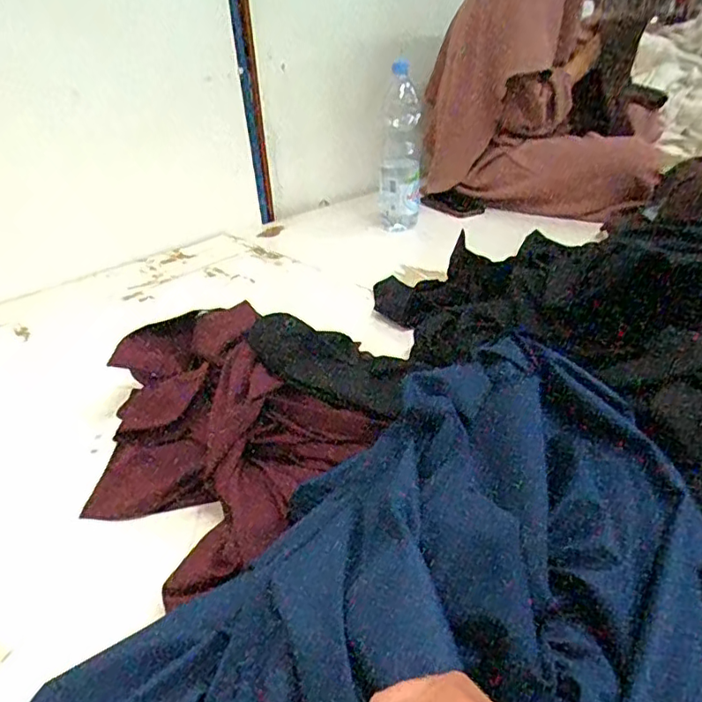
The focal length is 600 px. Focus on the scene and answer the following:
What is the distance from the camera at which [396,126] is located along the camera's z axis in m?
1.226

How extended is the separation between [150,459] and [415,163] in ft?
2.929

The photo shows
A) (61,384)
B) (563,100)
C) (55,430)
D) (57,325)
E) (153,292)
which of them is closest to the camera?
(55,430)

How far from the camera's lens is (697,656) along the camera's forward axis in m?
0.397

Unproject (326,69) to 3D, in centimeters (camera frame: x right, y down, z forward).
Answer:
(-5.0, -58.3, 124.0)

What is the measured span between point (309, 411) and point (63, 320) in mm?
608

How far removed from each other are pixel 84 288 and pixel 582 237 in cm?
100.3

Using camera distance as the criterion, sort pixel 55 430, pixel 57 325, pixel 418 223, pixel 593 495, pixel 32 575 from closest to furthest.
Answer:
1. pixel 593 495
2. pixel 32 575
3. pixel 55 430
4. pixel 57 325
5. pixel 418 223

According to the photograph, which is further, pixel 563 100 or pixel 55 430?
pixel 563 100

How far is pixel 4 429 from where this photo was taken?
754 millimetres

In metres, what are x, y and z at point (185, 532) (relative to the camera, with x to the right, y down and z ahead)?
(-0.153, 0.168, 0.556)

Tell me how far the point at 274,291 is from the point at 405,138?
0.447 meters

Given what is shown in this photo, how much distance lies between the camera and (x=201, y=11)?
45.69 inches

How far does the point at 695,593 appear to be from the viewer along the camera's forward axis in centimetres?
42.7

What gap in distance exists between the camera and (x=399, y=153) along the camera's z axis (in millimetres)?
1255

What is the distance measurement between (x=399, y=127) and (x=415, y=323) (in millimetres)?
539

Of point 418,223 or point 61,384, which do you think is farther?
point 418,223

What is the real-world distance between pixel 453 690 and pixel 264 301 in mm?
854

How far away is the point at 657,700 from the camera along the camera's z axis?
36.6 centimetres

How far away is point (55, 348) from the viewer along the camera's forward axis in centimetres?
92.6

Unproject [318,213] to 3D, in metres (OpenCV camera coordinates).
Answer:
(-0.073, -0.312, 1.362)

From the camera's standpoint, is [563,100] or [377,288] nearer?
[377,288]

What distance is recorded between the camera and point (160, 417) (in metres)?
0.659
